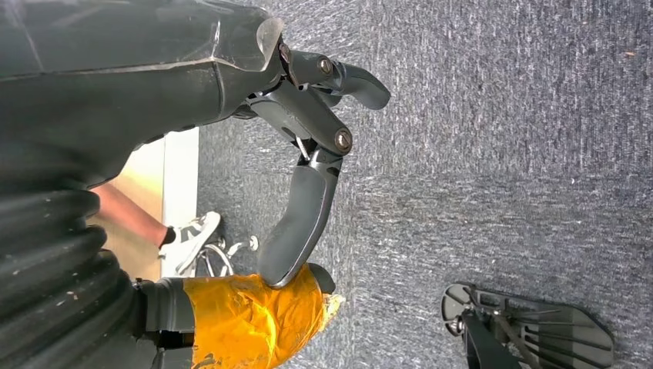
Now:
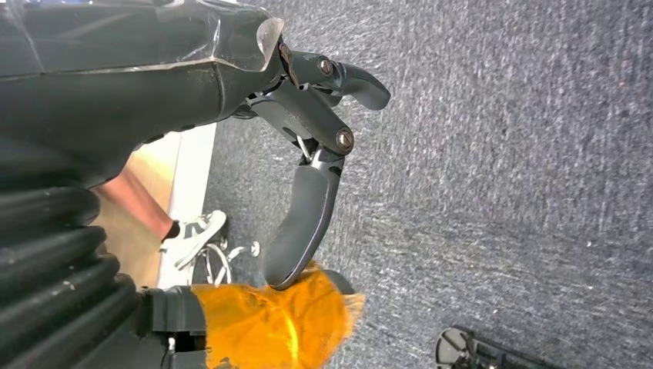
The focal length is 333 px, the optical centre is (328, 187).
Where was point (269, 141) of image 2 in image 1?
[254, 135]
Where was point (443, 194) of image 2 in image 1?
[429, 158]
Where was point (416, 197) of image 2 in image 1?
[404, 165]
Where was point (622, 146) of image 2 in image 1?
[592, 82]
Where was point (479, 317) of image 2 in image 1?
[479, 269]
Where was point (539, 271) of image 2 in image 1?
[530, 215]
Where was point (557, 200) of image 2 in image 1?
[539, 144]
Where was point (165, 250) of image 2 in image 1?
[164, 257]
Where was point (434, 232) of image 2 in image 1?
[426, 195]
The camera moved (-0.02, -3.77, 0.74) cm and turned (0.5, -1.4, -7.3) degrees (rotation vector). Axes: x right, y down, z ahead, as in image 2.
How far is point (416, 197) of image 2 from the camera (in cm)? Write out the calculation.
Same point in image 1: (404, 165)
Lens distortion: small
Without the rotation = (404, 165) rotated by (-0.5, 1.4, 7.3) degrees = (415, 178)
Disparity in y = 178 - 197 = -19 px
Pixels from centre = 178 - 187 = -9 px
Depth = (focal length × move down - pixels from centre × move ahead) / disparity = (333 × (-3.77) - (-9) × 0.74) / (-19) = (-1255.41 - (-6.66)) / (-19) = -1248.75 / (-19) = 65.7 cm
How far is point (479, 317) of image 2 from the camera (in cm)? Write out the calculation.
Same point in image 1: (479, 269)
Lens distortion: small
Without the rotation = (479, 269) rotated by (-0.5, 1.4, 7.3) degrees = (477, 292)
Disparity in y = 292 - 317 = -25 px
Pixels from centre = 292 - 187 = 105 px
Depth = (focal length × move down - pixels from centre × move ahead) / disparity = (333 × (-3.77) - 105 × 0.74) / (-25) = (-1255.41 - 77.7) / (-25) = -1333.11 / (-25) = 53.3 cm
